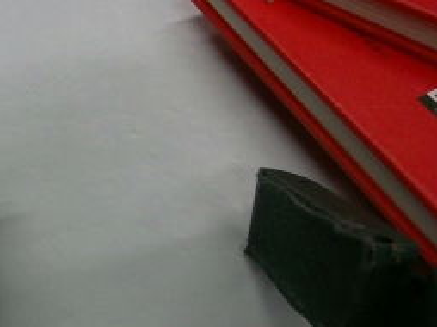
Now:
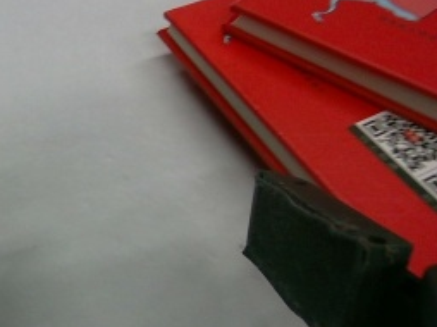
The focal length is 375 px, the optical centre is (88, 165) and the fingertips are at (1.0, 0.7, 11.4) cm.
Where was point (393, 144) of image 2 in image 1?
out of view
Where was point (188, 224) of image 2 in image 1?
[224, 208]
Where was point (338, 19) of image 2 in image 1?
out of view
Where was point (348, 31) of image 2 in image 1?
out of view
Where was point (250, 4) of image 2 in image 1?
out of view
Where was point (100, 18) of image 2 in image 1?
out of view
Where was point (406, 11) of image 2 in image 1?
out of view
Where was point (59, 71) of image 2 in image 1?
[75, 36]
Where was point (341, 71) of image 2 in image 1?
[409, 32]
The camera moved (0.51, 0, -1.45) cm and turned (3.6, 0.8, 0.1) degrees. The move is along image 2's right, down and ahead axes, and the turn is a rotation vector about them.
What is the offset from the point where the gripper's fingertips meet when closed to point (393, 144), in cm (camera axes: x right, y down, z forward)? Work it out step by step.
In image 1: out of view, so can't triangulate
Depth by eye: about 10.9 cm
Right of the camera = (x - centre x) * depth / focal length = (393 - 88) * 10.9 / 375 = 8.9 cm
Down from the camera = (y - centre y) * depth / focal length = (144 - 165) * 10.9 / 375 = -0.6 cm
From the fingertips = (right, down, depth) - fingertips = (8.9, -0.6, 10.9) - (1.0, 0.7, 11.4) = (7.9, -1.3, -0.5) cm
Would the fingertips close on that exact spot? no
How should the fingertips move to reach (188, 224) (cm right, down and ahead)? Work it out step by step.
In image 1: (224, 208)
Lens distortion: small
Without the rotation = (224, 208) rotated by (-3.6, -0.8, -0.1) degrees = (219, 232)
Shift in x = 219 - 188 = 31 px
Pixels from centre = 219 - 88 = 131 px
Depth = (focal length * move right - pixels from centre * move ahead) / shift = (375 * 0.51 - 131 * (-1.45)) / 31 = (191.25 - (-189.95)) / 31 = 381.2 / 31 = 12.3 cm
Right of the camera = (x - centre x) * depth / focal length = (188 - 88) * 12.3 / 375 = 3.3 cm
Down from the camera = (y - centre y) * depth / focal length = (224 - 165) * 12.3 / 375 = 1.9 cm
From the fingertips = (right, down, depth) - fingertips = (3.3, 1.9, 12.3) - (1.0, 0.7, 11.4) = (2.3, 1.2, 0.9) cm
Would the fingertips close on that exact spot? maybe
